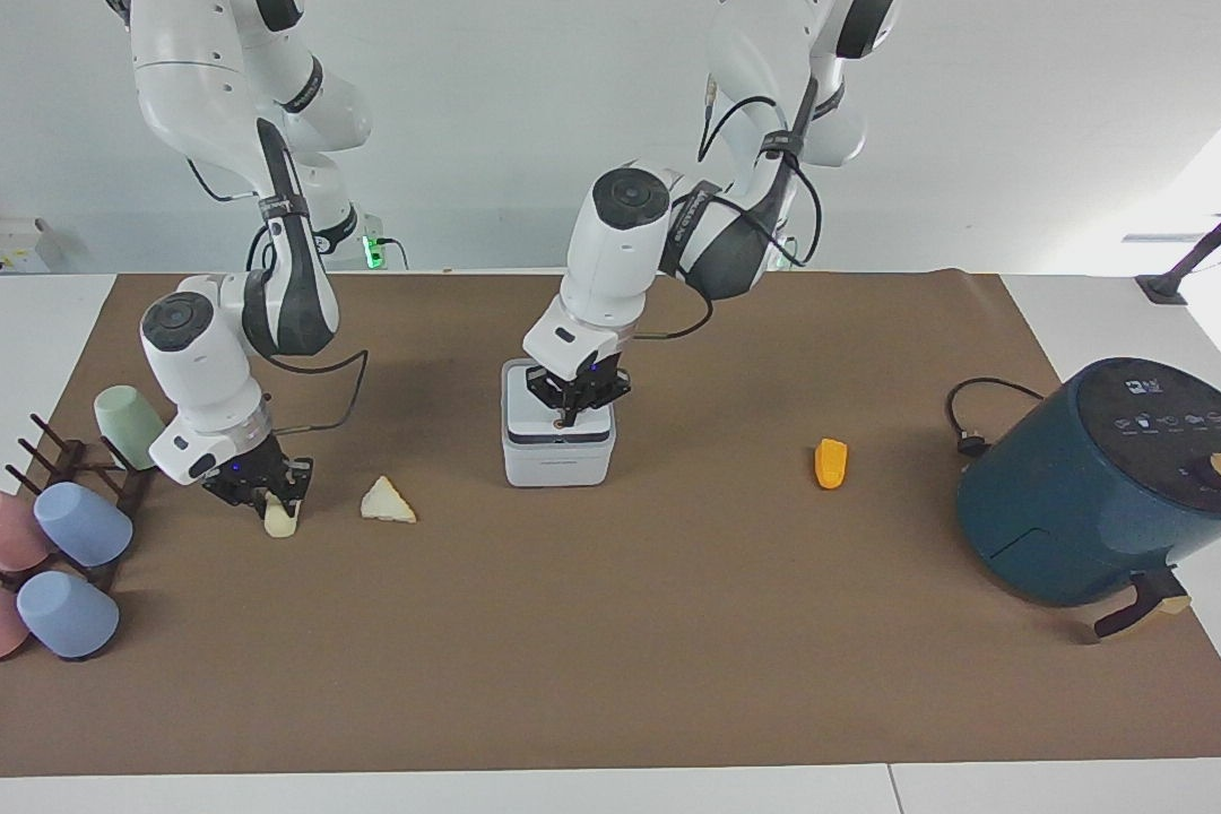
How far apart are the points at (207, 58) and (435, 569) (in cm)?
64.1
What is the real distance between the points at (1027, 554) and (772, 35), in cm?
68.7
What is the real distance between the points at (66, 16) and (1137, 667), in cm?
215.9
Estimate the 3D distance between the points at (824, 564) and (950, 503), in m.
0.221
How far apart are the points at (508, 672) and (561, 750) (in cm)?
10.7
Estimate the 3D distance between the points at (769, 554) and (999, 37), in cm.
142.0
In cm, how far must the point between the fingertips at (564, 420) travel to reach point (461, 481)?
19.5
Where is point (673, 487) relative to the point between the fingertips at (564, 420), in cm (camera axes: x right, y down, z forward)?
15.9, 9.9, 9.9
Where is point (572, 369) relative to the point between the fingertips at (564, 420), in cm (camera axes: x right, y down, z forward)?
0.1, -5.4, -21.4
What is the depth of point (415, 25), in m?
1.498
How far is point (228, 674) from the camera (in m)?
0.834
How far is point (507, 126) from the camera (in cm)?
169.7
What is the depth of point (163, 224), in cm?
190.0
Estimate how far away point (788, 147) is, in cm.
68.5
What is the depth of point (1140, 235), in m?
2.074
